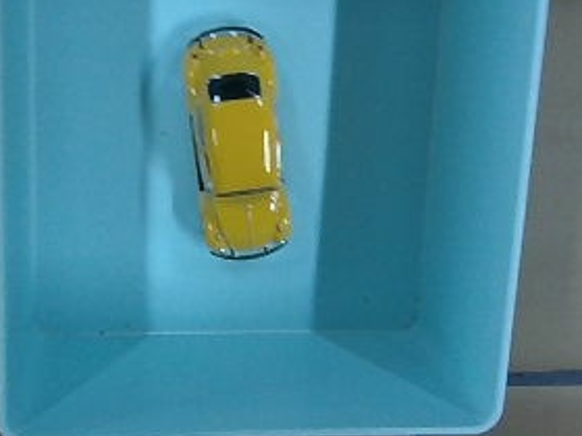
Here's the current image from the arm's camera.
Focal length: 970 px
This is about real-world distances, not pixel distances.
### What distance separates point 235,339 from point 481,65? Roughly is fine.
20 centimetres

### distance camera point 202,32
Roughly is fine.
50 centimetres

### Calculate the distance from point 331,297 to point 373,55. Roughly is fine.
14 centimetres

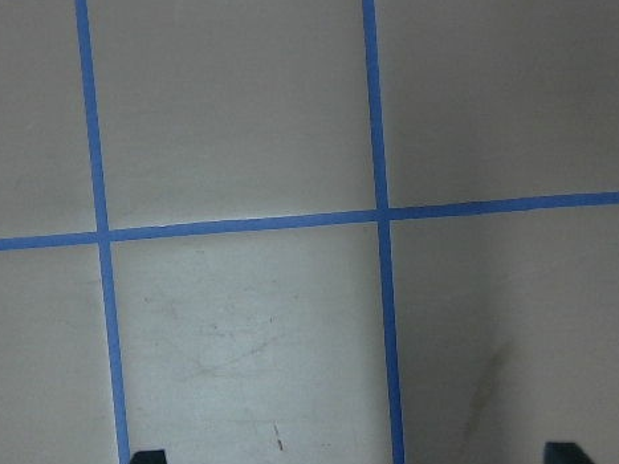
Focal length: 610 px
### What distance separates point 23,141 from point 550,88? Roughly is fine.
45 centimetres

### distance camera point 23,141
Roughly is fine.
52 centimetres

### Calculate the distance from point 13,119 to point 171,345. Roughly is fine.
24 centimetres

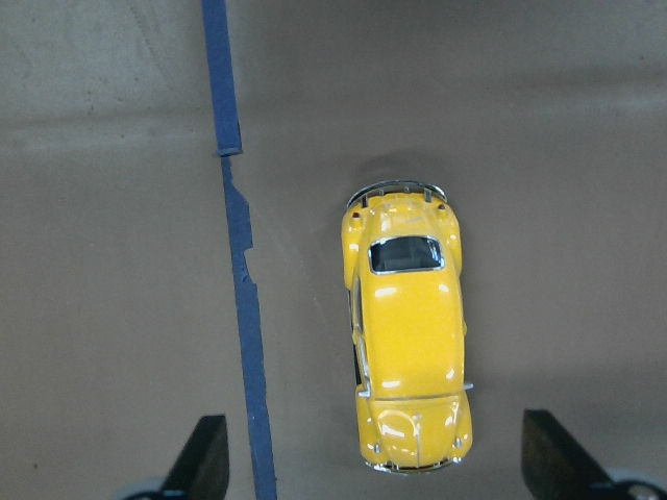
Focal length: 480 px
### What distance separates point 46,251 from point 181,317? Roughly is fine.
7 centimetres

### distance camera point 46,251
Roughly is fine.
22 centimetres

### Calculate the distance from point 626,383 to point 499,415. Roughly is fine.
6 centimetres

